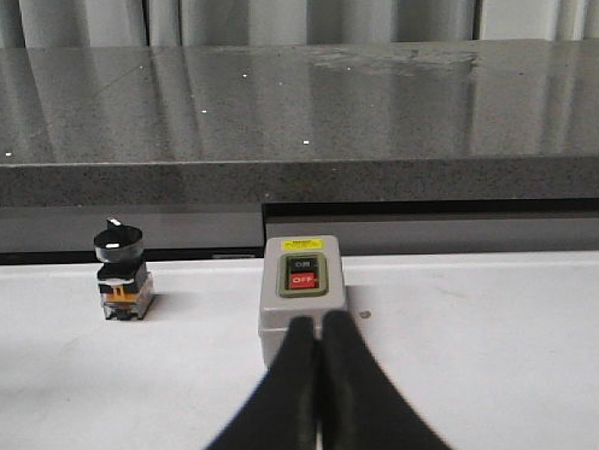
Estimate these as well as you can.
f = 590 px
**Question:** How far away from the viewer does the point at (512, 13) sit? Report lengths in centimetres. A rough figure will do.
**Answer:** 103 centimetres

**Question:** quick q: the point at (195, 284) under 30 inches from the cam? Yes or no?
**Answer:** yes

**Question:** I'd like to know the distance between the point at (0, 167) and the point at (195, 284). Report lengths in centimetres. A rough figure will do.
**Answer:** 19 centimetres

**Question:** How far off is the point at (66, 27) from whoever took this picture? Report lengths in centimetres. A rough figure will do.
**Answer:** 108 centimetres

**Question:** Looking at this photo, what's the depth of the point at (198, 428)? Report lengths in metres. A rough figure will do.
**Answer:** 0.36 metres

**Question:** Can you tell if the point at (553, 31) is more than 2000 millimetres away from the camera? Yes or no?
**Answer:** no

